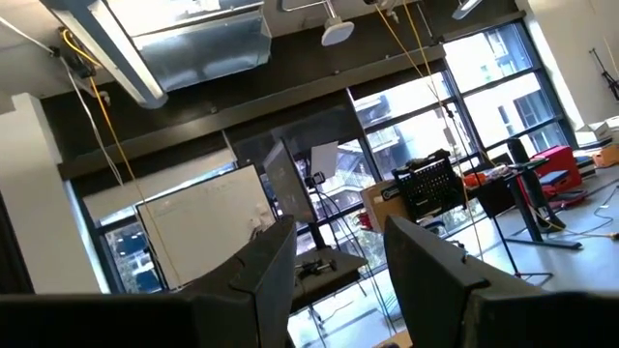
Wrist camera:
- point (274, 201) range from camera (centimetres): 339.3
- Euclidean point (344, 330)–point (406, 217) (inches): 47.5
